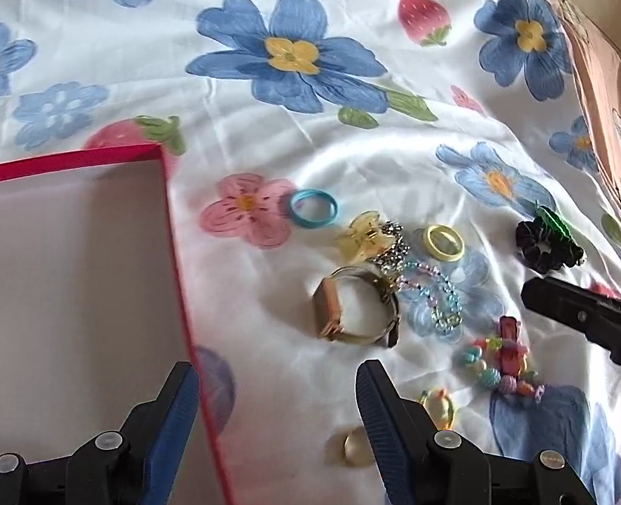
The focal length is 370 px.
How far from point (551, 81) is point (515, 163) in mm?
347

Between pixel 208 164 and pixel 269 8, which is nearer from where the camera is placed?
pixel 208 164

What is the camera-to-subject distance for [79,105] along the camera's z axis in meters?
0.349

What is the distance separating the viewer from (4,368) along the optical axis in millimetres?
155

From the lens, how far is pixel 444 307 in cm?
27.7

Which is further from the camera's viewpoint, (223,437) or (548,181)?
(548,181)

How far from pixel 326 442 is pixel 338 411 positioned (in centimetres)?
2.1

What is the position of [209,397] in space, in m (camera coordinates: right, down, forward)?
(-0.055, 0.080, 0.190)

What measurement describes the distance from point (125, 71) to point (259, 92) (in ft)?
0.591

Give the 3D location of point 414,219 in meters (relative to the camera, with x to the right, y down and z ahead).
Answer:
(0.096, -0.031, 0.336)

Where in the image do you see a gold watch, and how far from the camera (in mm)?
[355, 305], 260 mm

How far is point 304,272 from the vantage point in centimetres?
27.2

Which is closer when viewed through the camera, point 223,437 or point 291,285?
point 223,437

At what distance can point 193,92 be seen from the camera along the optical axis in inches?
15.67

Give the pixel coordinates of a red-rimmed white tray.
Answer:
(175,248)

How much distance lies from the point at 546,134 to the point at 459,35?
26.7 cm

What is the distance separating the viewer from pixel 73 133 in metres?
0.323

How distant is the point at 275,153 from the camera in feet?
1.160

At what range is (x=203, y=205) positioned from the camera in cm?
29.4
